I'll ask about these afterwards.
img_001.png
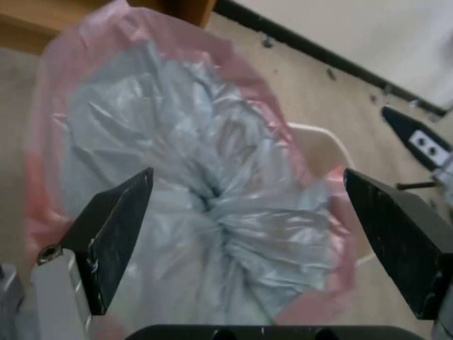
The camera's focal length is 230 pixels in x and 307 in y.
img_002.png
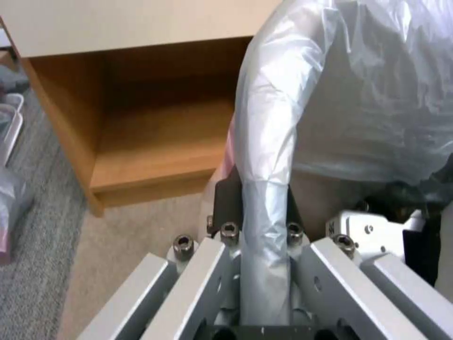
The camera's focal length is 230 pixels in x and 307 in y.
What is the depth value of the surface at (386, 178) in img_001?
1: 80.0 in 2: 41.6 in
2
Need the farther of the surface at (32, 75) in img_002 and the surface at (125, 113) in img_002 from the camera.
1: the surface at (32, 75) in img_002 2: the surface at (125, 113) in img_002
2
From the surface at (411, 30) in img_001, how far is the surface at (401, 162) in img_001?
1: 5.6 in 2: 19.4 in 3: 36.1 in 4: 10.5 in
2
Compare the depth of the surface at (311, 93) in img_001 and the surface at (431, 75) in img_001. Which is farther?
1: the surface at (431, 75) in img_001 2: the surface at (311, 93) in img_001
1
